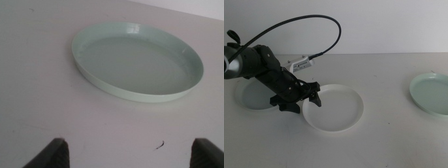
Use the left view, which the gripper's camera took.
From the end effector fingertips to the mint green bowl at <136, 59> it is 319 millimeters.
